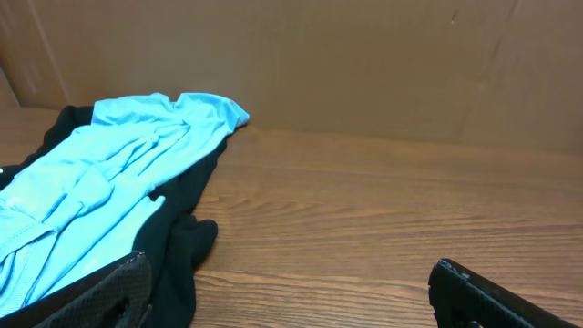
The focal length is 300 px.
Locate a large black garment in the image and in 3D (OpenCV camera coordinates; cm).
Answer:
[178, 246], at (-10.6, 7.6, 27.4)

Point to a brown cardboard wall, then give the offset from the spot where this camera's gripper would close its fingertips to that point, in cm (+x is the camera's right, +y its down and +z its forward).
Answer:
(365, 63), offset (13.6, -22.1, 45.1)

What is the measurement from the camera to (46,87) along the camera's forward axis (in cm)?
57.2

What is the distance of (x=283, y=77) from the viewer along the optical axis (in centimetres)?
56.1

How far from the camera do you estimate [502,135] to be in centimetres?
62.9

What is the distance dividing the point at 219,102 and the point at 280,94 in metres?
0.117

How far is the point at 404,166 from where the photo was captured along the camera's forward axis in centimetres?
52.1

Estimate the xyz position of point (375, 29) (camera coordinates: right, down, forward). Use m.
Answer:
(0.145, -0.236, 0.514)

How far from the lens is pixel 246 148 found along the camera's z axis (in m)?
0.526

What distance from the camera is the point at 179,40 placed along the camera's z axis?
522 millimetres

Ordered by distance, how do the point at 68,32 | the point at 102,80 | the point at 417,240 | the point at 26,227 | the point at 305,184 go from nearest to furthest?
the point at 26,227 → the point at 417,240 → the point at 305,184 → the point at 68,32 → the point at 102,80

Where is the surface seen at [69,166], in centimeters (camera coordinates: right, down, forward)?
(-26.1, 0.2, 34.2)

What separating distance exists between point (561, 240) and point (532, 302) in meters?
0.145

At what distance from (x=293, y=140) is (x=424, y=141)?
27.9 cm

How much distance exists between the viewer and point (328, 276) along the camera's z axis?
0.302 m

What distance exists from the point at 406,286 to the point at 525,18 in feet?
1.694

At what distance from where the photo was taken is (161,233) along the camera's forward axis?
27.9 cm

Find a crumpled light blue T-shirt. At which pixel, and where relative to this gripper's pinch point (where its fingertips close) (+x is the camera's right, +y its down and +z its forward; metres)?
[108,173], offset (-0.221, -0.023, 0.259)

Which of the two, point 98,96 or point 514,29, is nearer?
point 514,29

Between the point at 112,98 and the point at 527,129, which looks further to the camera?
the point at 527,129
